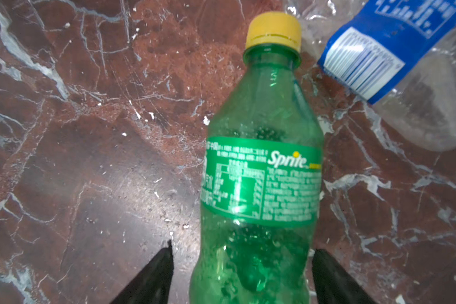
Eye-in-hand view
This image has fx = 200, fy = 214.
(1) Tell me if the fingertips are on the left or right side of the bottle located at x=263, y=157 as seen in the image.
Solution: Left
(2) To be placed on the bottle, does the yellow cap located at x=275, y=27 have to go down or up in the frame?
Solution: Down
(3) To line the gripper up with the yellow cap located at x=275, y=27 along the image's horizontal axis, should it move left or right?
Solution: Right
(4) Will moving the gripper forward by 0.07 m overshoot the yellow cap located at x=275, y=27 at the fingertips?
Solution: Yep
